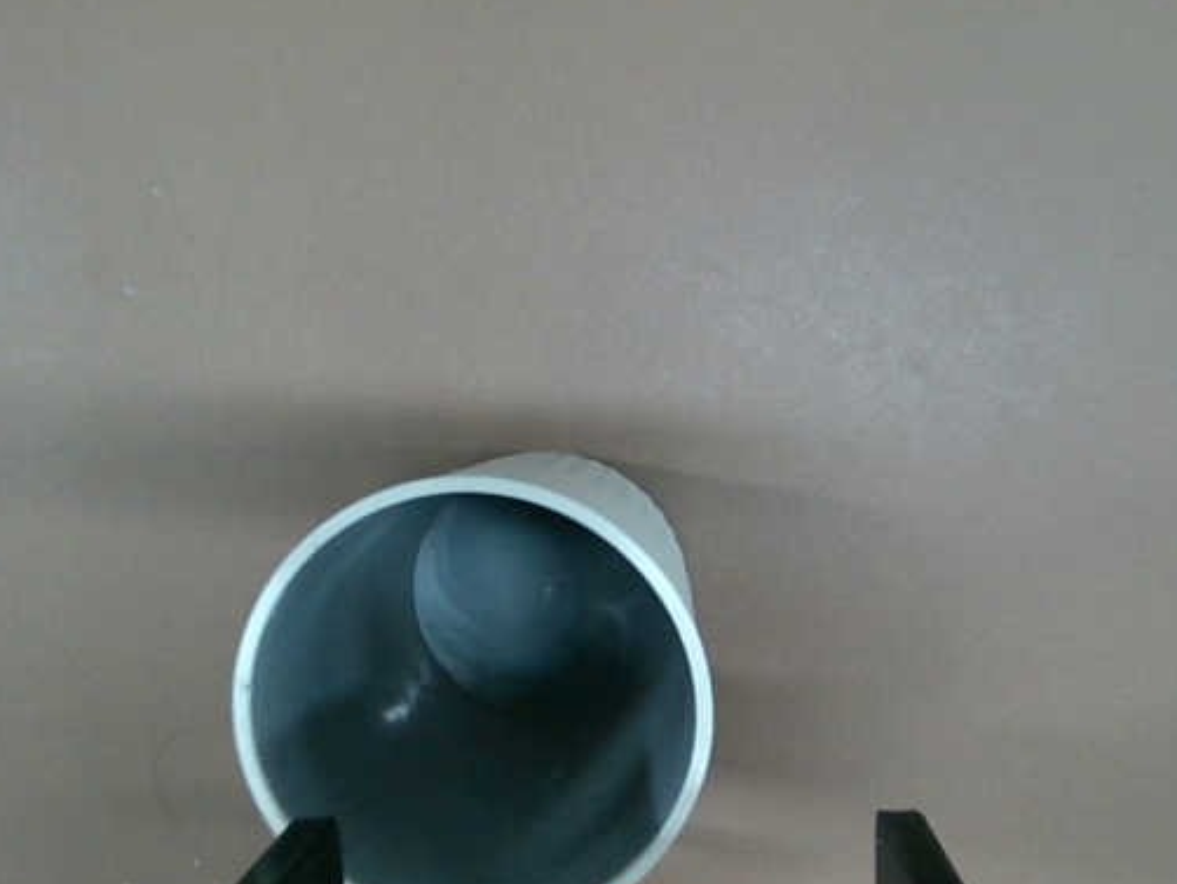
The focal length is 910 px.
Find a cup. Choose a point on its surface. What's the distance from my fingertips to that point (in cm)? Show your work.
Where the fingertips would meet: at (609, 831), depth ≈ 16.4 cm
Cup: at (472, 674), depth ≈ 24.7 cm
Forward = object depth − fingertip depth = 24.7 − 16.4 = 8.3 cm
Right of the fingertips ≈ -4.3 cm
Down from the fingertips ≈ -1.3 cm
Distance = √(forward² + right² + down²) = √(8.3² + (-4.3)² + (-1.3)²) = 9.4 cm
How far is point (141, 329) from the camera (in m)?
0.24
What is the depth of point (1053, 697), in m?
0.25
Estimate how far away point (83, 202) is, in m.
0.24
